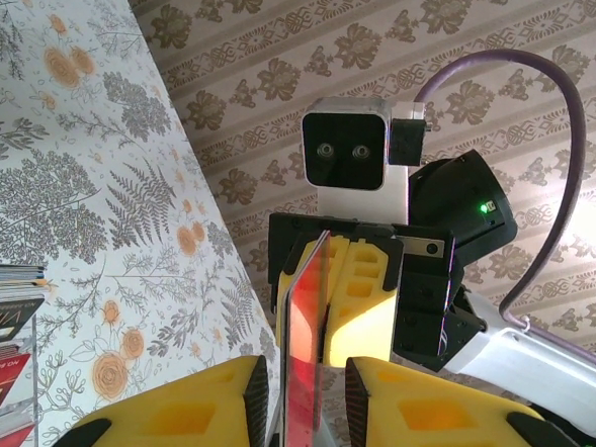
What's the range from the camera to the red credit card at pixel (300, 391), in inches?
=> 5.0 in.
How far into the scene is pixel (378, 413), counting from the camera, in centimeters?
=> 6.7 cm.
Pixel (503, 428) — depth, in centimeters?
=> 5.9 cm.
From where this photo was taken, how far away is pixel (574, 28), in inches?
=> 22.3 in.
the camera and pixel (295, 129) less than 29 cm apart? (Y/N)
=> N.
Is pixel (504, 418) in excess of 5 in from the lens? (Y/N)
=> N.
